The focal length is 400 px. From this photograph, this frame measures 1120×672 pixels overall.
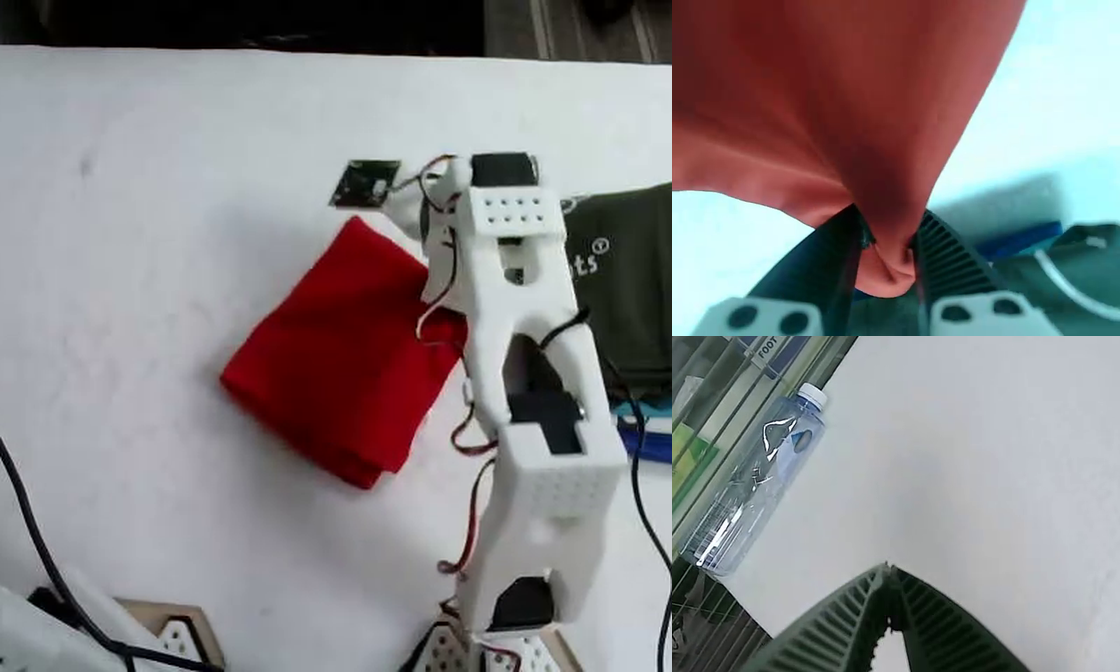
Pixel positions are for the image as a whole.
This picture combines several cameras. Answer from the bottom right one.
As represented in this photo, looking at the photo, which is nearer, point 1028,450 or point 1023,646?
point 1023,646

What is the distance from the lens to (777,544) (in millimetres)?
450

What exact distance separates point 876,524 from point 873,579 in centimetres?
27.3

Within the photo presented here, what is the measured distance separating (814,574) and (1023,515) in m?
0.212

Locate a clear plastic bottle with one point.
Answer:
(762,478)

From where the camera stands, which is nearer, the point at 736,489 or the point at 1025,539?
the point at 1025,539

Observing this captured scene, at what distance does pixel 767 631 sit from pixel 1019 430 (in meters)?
0.312

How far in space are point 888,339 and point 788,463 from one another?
0.195 meters

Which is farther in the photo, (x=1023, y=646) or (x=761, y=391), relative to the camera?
(x=761, y=391)

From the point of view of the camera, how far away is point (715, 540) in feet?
1.414

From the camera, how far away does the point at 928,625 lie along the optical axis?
0.341 ft

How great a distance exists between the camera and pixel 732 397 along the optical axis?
20.22 inches

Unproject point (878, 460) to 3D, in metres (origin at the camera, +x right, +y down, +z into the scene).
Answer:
(-0.019, -0.046, 0.427)

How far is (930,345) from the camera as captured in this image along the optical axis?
18.00 inches

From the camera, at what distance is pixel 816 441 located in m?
0.484

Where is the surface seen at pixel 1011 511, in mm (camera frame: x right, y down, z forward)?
(97, 6, 332)

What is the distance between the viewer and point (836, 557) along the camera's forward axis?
40.2 centimetres

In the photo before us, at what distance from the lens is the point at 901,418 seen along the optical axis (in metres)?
0.434
